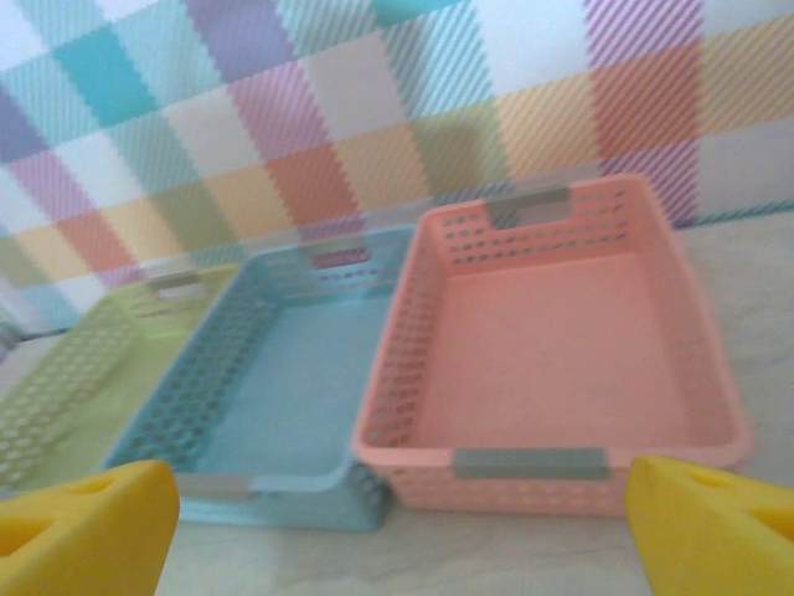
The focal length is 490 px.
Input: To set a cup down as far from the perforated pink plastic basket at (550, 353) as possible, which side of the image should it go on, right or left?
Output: left
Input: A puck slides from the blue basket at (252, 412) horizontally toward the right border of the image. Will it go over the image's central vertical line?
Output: yes
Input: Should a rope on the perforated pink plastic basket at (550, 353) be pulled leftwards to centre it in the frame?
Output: yes
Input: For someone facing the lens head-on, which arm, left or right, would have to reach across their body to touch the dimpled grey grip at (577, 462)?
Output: right
